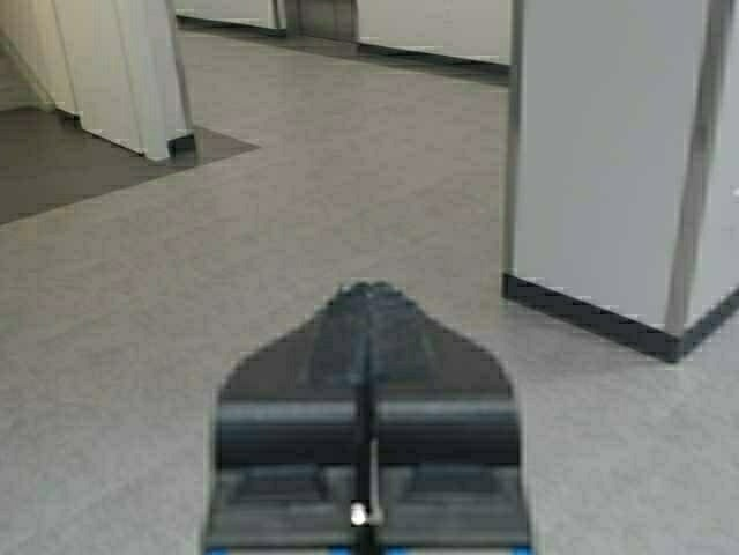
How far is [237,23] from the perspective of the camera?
7467 mm

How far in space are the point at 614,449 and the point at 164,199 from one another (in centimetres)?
242.1

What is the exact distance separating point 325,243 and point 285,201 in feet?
1.689

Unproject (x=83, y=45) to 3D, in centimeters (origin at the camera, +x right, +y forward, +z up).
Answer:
(-174.0, 412.2, 120.0)

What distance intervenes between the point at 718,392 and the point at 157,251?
2.085 m

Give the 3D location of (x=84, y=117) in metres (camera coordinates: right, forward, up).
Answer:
(-1.874, 4.459, 0.867)

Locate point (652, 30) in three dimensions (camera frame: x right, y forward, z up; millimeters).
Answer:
(646, 1880, 587)

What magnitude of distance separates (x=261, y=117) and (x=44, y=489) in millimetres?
3246

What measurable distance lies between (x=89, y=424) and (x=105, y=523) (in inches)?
15.34

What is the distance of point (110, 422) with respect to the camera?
6.509 ft

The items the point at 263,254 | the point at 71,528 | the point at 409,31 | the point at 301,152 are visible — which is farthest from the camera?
the point at 409,31

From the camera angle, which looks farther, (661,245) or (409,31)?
(409,31)

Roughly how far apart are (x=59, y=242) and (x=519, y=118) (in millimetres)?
1976

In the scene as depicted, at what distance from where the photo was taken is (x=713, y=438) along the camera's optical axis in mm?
1844

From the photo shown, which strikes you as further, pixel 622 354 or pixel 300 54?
pixel 300 54

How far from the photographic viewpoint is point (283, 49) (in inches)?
264.71

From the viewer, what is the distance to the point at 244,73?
19.212 feet

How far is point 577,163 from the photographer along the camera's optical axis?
2162 millimetres

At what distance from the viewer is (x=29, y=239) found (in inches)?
121.98

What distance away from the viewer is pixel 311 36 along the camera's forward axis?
23.385 feet

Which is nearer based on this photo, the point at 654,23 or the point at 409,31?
the point at 654,23

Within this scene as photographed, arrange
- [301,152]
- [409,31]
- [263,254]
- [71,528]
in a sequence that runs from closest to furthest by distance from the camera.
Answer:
1. [71,528]
2. [263,254]
3. [301,152]
4. [409,31]

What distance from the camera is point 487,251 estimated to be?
9.362 feet
